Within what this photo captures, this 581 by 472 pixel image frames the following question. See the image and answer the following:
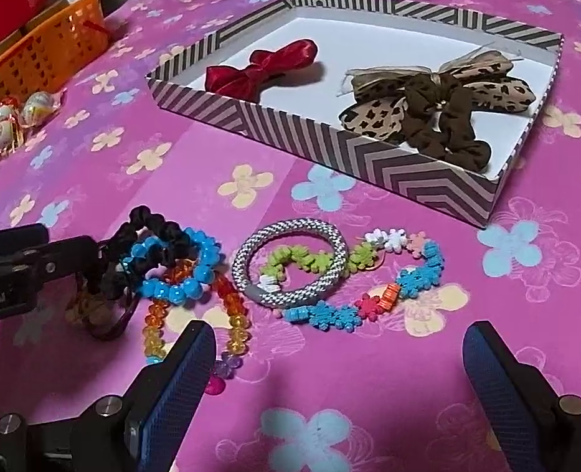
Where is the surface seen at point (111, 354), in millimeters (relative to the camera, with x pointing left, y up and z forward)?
(101, -66, 191)

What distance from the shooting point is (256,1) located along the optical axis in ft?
1.778

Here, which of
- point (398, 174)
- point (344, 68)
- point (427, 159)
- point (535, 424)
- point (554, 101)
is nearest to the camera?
point (535, 424)

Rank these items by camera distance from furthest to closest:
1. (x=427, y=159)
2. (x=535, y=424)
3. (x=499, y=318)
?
(x=427, y=159), (x=499, y=318), (x=535, y=424)

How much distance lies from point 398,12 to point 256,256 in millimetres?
306

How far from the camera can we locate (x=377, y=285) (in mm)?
181

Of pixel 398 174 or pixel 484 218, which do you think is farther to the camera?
pixel 398 174

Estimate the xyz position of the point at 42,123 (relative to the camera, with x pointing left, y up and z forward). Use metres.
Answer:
(0.356, 0.154, 0.446)

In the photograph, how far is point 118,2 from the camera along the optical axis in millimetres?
1452

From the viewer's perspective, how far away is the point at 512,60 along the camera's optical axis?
282mm

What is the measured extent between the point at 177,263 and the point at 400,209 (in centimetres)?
12.8

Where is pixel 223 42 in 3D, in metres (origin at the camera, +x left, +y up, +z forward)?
(0.078, 0.210, 0.378)

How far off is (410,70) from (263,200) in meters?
0.136

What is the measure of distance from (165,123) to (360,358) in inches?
10.91

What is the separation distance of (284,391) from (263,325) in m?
0.036

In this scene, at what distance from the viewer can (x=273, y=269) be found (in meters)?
0.195

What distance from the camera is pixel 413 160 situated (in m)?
0.182

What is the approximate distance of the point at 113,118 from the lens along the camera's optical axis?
0.379 metres

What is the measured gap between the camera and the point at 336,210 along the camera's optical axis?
21.8cm

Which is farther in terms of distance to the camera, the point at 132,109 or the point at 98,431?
the point at 132,109

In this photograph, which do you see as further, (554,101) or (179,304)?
(554,101)

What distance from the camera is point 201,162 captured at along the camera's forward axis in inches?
11.02
